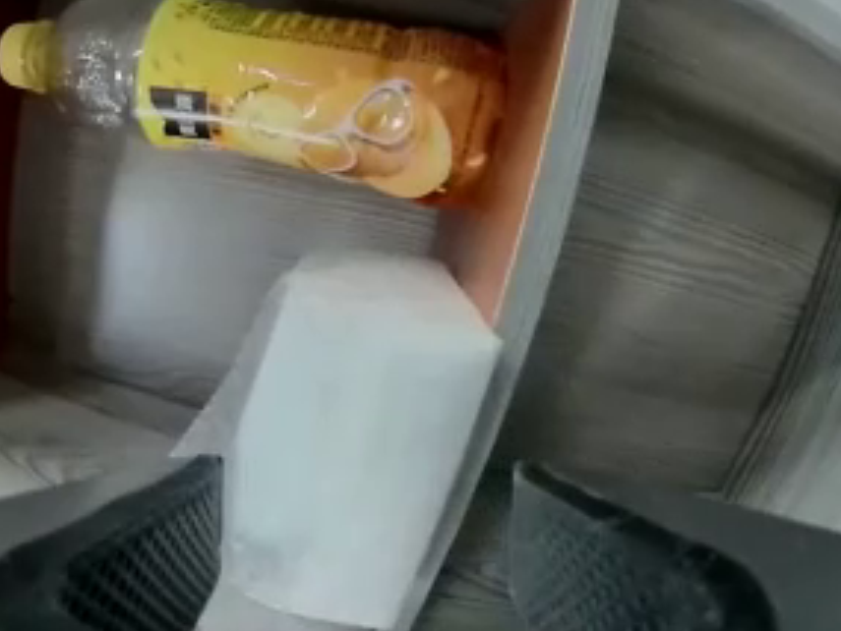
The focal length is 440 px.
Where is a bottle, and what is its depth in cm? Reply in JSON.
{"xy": [385, 107], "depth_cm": 14.0}
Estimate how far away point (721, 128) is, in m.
0.211
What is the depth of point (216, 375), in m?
0.264
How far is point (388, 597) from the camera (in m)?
0.112
